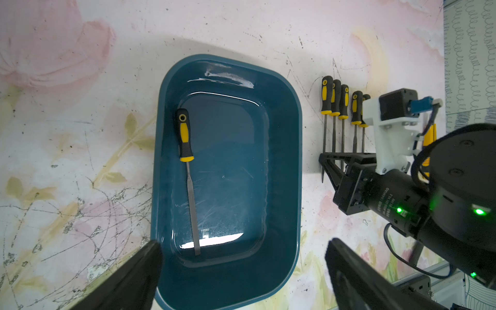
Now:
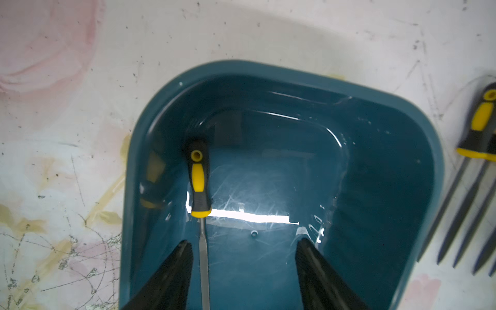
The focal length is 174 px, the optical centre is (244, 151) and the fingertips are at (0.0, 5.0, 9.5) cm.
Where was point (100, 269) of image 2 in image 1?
[103, 226]
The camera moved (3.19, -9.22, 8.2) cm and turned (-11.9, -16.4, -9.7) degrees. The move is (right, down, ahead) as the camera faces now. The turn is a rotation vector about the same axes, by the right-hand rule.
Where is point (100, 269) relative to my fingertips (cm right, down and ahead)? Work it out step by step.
In image 1: (103, 226)
Lens distortion: small
Corrected for the turn = (103, 226) rotated by (11.9, 16.4, 9.7) degrees = (170, 162)
Shift in y = 162 − 269 = -107 px
Pixels from centre = 162 − 151 = 11 px
Depth = (focal length × move down − pixels from centre × move ahead) / shift = (174 × (-9.22) − 11 × 8.2) / (-107) = (-1604.28 − 90.2) / (-107) = -1694.48 / (-107) = 15.8 cm
Right of the camera ≈ -13.1 cm
Down from the camera ≈ 10.1 cm
Offset = (right, down, depth) − fingertips = (-13.1, 10.1, 15.8) − (0.0, 5.0, 9.5) = (-13.1, 5.1, 6.3) cm
If I closed now, would that point be between the fingertips? no
